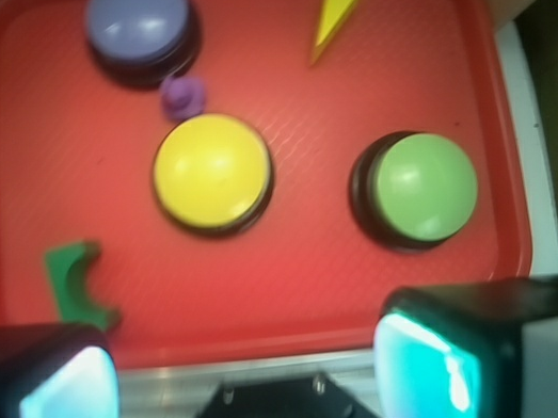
Query: From the camera's point of view, is point x=237, y=141 more than 0.1 metres away? Yes or no?
Result: yes
Query: please estimate depth for point x=400, y=195
Result: The camera is 0.246 metres from point x=400, y=195.
Query: How far away from the viewer does point x=153, y=251 sit?
Result: Depth: 0.260 metres.
Query: Find the depth of point x=411, y=86.
Result: Roughly 0.285 metres.
Query: Along the viewing direction, how far away is point x=129, y=299?
Result: The camera is 0.255 metres from point x=129, y=299.
Query: Between point x=129, y=299 and point x=237, y=141, how far is it?
Result: I'd say 0.142 metres.
Query: What distance separates point x=431, y=140 from point x=400, y=195?
Result: 0.047 metres
Query: How far into the scene is point x=120, y=284, counting from the camera?
Result: I'd estimate 0.255 metres.
